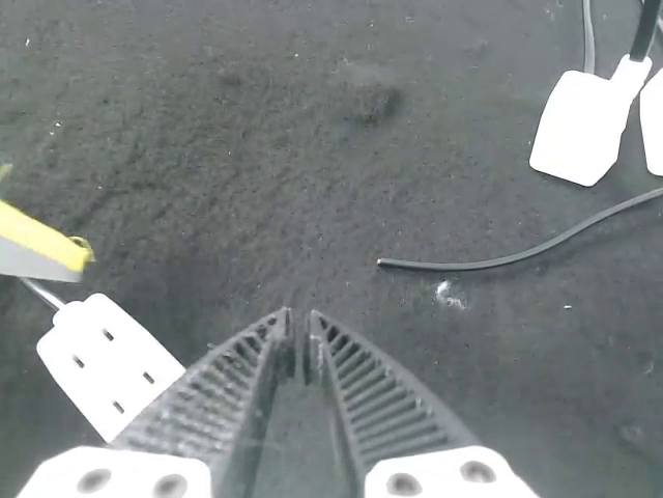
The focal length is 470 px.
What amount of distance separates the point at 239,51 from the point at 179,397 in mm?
189

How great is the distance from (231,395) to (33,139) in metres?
0.18

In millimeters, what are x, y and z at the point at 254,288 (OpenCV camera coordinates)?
(-28, 18, 185)

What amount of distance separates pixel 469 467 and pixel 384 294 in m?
0.11

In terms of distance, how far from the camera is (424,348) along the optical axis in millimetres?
174

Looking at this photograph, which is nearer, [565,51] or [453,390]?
[453,390]

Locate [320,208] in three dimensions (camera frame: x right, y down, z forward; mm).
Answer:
(-2, -14, 199)

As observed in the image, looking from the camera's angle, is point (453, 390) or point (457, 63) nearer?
point (453, 390)

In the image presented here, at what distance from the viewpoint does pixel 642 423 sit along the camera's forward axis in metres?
0.16

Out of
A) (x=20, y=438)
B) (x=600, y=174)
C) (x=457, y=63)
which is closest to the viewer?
(x=20, y=438)

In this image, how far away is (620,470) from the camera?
15.6 centimetres

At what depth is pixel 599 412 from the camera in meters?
0.16

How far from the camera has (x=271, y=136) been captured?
0.700 feet

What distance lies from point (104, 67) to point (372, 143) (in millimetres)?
137

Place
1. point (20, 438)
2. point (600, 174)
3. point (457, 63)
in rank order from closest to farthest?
point (20, 438)
point (600, 174)
point (457, 63)

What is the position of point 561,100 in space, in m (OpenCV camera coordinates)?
(0.102, -0.061, 0.204)

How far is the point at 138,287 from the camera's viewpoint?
0.19 metres

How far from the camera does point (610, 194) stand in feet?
0.65

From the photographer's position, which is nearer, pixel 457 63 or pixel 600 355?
pixel 600 355

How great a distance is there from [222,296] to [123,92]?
0.376ft

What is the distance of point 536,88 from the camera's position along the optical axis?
22.0cm

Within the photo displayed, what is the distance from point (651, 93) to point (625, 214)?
2.66 inches

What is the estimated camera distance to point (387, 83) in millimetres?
224
